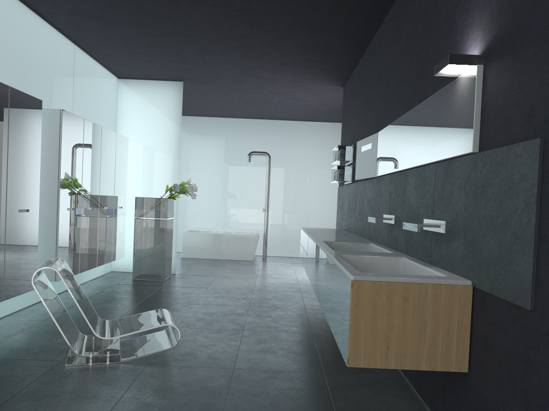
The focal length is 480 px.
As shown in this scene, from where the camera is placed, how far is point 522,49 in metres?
2.42

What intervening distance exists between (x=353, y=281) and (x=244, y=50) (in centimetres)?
530

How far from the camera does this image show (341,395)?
376 centimetres

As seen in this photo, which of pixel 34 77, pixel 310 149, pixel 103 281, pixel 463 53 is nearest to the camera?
pixel 463 53

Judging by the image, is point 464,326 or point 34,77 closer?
point 464,326

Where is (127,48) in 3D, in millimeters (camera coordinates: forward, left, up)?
(7380, 2277, 2596)

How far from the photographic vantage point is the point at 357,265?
4.08m

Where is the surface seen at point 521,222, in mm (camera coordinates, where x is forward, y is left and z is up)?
(2319, -1204, -32)

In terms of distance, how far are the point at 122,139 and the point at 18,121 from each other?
3.41m

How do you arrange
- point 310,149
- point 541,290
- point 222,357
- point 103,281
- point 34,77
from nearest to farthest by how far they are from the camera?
point 541,290, point 222,357, point 34,77, point 103,281, point 310,149

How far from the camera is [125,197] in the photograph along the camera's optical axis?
8763 millimetres

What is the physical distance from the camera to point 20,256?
17.1 feet

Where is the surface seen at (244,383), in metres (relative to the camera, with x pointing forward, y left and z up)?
(3.92, 0.25, -1.39)

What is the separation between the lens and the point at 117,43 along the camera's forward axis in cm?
714

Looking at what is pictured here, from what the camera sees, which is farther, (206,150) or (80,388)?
(206,150)

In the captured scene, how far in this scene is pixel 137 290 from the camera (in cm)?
762

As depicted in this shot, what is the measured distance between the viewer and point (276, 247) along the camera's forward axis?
1317 centimetres

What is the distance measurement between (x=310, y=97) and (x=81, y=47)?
4.69m

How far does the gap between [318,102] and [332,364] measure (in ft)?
24.1

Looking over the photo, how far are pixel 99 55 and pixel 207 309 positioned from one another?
4.55 meters

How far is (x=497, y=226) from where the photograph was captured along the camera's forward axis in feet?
8.41

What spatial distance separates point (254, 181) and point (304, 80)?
4749mm

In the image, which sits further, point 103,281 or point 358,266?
point 103,281
